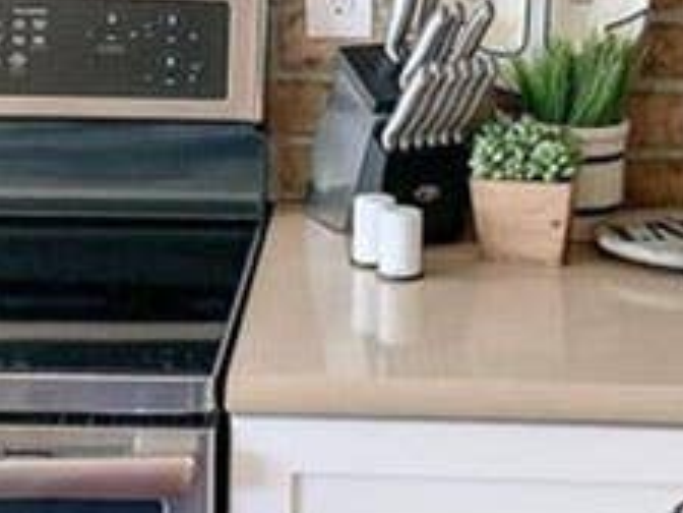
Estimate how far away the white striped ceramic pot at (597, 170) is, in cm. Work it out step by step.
Edges: (600, 126), (601, 218)
Physical size ≈ 9.7 cm
Size in the image = √((601 - 600)² + (218 - 126)²) = 92 px
Focal length ≈ 2150 px
Distance = focal length · physical size / size in the image = 2150 · 9.7 / 92 = 226.7 cm
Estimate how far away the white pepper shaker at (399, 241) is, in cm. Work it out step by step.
Edges: (401, 204), (399, 281)
Physical size ≈ 7.4 cm
Size in the image = √((401 - 399)² + (281 - 204)²) = 77 px
Distance = focal length · physical size / size in the image = 2150 · 7.4 / 77 = 206.6 cm
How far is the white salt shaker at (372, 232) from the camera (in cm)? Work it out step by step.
Edges: (377, 193), (357, 268)
Physical size ≈ 7.6 cm
Size in the image = √((377 - 357)² + (268 - 193)²) = 78 px
Distance = focal length · physical size / size in the image = 2150 · 7.6 / 78 = 209.5 cm
